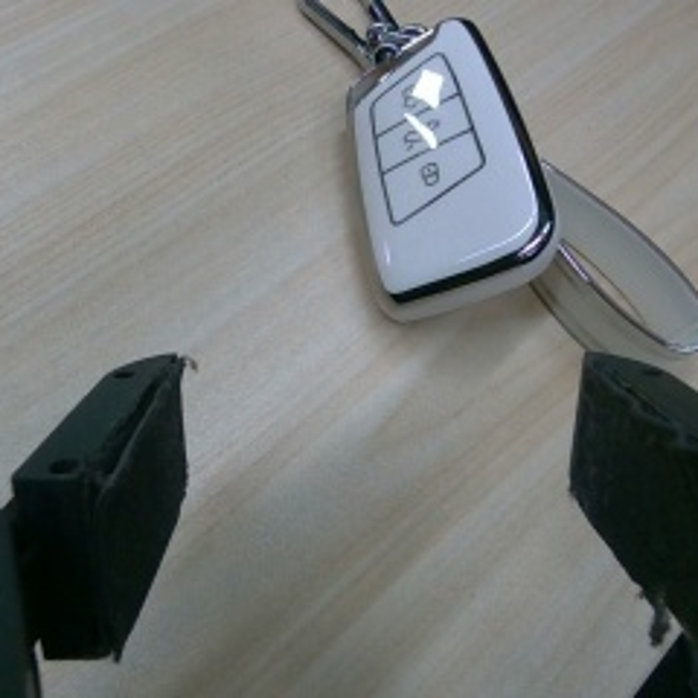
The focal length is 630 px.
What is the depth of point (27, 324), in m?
0.135
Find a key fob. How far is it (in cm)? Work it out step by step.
Pixel: (460, 228)
Edges: (363, 186), (529, 145)
Size in pixels = √((529 - 363)² + (186 - 145)²) = 171 px
True size ≈ 3.6 cm
Distance = focal length × true size / size in pixels = 630 × 3.6 / 171 = 13.3 cm
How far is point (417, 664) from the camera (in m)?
0.116
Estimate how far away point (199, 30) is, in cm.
17.5
